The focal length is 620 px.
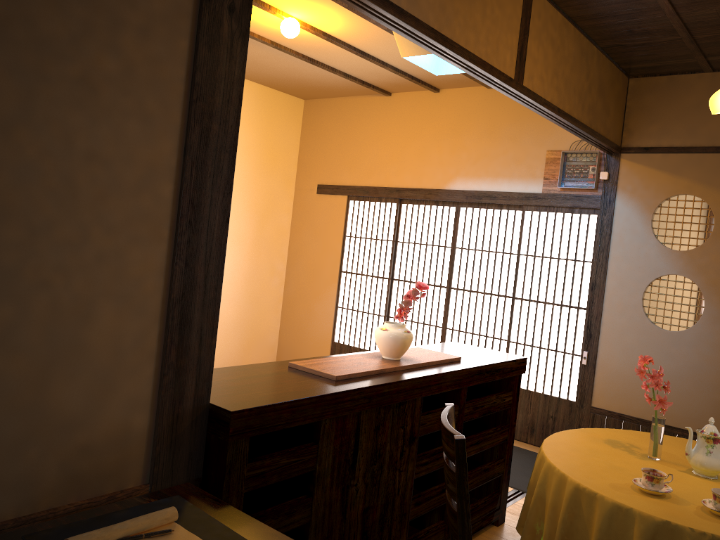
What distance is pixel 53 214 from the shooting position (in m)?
1.54

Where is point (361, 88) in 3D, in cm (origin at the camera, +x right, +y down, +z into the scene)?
(1, -165, 629)

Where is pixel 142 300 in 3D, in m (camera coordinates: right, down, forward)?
(-0.61, 0.14, 1.76)

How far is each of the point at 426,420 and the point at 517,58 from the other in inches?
77.5

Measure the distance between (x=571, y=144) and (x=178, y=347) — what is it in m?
4.17

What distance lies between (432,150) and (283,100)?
190 cm

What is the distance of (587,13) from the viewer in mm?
3758

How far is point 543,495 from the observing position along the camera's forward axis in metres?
2.64

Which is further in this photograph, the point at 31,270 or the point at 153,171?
the point at 153,171

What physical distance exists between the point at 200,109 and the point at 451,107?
14.3 ft

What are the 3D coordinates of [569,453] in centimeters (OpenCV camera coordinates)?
(94, 90, 278)

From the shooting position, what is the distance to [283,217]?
276 inches

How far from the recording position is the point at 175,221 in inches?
71.5

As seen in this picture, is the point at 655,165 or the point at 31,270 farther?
the point at 655,165

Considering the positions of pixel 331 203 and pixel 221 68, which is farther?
pixel 331 203

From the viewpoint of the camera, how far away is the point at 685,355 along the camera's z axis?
4.53 m

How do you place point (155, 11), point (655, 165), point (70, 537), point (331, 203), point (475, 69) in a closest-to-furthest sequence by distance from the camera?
1. point (70, 537)
2. point (155, 11)
3. point (475, 69)
4. point (655, 165)
5. point (331, 203)

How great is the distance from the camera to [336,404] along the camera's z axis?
2.29 m

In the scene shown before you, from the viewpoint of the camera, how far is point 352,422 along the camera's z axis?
2404 mm

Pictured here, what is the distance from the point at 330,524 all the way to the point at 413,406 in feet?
2.03

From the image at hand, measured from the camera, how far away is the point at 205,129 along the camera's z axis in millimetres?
1849

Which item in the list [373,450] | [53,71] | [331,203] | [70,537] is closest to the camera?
[70,537]

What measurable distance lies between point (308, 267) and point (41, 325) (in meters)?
5.37
